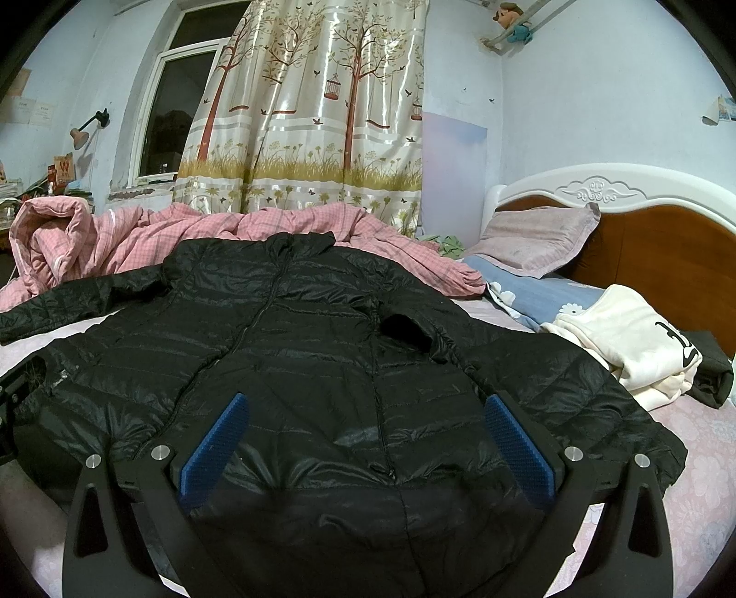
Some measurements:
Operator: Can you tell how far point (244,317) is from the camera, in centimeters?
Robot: 42.6 centimeters
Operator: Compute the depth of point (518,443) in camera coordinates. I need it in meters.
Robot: 0.076 meters
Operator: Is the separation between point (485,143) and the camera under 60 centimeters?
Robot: No
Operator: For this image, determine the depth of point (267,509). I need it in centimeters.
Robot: 12.6 centimeters
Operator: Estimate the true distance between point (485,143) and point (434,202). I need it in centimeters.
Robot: 51.1 centimeters
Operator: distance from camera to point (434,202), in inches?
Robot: 54.5 inches
